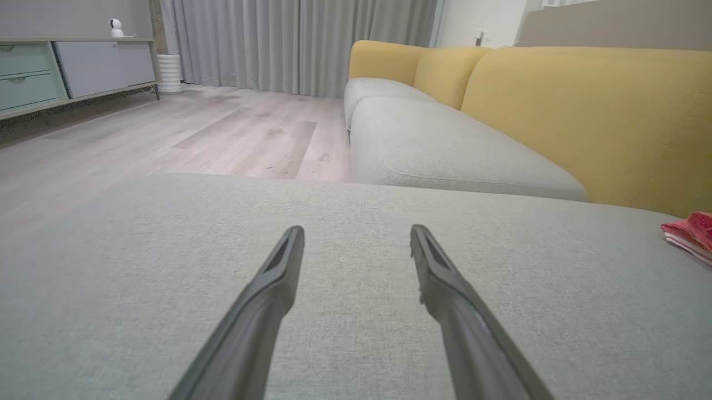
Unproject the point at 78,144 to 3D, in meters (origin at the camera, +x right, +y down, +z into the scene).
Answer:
(-1.473, -0.358, 1.371)

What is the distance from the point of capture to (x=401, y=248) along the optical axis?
0.928 ft

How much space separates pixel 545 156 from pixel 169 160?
1603 millimetres

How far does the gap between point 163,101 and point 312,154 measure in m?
1.831

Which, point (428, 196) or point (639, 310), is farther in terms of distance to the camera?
point (428, 196)

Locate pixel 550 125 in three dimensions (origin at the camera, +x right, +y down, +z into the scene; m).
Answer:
(0.628, -0.279, 0.857)

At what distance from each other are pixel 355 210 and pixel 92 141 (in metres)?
1.837

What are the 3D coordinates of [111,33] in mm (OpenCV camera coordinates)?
(-1945, -1424, 2035)

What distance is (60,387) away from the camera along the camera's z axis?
0.149 meters

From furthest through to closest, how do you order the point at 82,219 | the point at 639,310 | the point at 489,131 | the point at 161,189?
the point at 489,131 → the point at 161,189 → the point at 82,219 → the point at 639,310

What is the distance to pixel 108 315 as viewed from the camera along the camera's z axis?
7.55 inches

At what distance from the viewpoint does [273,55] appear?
3242 mm

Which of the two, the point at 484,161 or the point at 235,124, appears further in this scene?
the point at 235,124

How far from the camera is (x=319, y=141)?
1.816 metres

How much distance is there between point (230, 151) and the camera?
149.8cm

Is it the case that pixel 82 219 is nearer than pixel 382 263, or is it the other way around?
pixel 382 263

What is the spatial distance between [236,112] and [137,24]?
4.163 ft

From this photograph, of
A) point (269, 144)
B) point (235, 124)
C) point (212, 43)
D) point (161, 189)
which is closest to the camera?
point (161, 189)

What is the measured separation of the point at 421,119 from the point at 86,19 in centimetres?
255.9

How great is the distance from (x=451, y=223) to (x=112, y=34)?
2989mm

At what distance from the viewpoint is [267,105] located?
8.654 feet

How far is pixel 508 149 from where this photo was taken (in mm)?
774

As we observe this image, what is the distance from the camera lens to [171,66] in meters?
2.595
